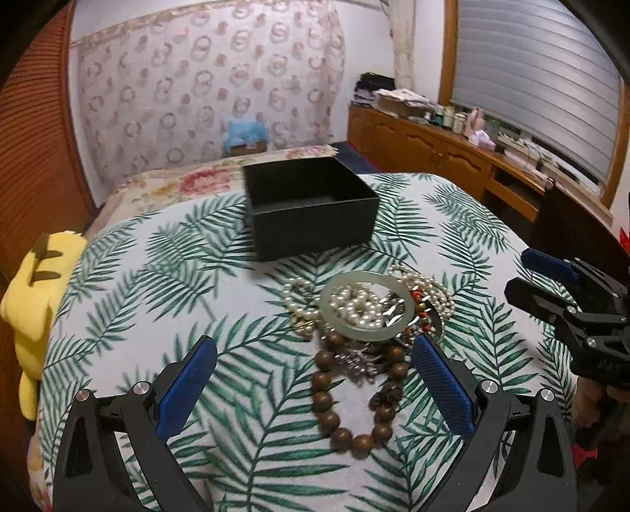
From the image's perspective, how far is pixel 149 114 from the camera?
4.255 feet

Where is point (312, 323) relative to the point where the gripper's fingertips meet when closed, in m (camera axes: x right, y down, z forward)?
(-0.002, 0.008, 0.055)

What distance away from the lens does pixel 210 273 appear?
0.225 m

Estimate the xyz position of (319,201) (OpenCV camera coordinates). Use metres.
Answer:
(0.007, -0.091, 0.324)

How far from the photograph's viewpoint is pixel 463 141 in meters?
1.121

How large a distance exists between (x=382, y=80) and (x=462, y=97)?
0.730m

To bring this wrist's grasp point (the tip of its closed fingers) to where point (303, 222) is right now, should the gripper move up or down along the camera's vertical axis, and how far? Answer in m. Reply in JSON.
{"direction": "up", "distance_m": 0.076}

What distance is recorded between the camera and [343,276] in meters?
0.194

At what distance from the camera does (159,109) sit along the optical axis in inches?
51.68

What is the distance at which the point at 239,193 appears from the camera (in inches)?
13.14

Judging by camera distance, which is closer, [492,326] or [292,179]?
[492,326]

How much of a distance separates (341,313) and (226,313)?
0.313 feet

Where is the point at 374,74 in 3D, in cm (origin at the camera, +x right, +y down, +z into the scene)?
(53.1, -172.4, 160.1)

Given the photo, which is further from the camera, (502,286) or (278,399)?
(502,286)

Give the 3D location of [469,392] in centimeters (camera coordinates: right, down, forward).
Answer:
(5.2, 4.2, 6.2)

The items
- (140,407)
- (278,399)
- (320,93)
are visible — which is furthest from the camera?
(320,93)

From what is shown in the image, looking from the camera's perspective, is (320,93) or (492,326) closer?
(492,326)

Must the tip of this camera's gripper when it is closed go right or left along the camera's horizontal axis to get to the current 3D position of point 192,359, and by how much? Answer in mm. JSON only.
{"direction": "left", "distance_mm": 50}

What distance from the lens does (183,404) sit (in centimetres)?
7.0

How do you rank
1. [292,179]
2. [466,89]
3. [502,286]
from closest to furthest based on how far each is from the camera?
[502,286] → [292,179] → [466,89]

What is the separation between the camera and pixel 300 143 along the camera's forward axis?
2002 mm

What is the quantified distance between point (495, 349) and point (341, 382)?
0.149 meters

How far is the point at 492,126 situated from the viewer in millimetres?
1062

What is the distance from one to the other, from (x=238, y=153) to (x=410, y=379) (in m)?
1.915

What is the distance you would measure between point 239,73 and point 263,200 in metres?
1.919

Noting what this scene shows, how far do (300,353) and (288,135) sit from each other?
2163 millimetres

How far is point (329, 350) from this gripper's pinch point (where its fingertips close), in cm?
3.2
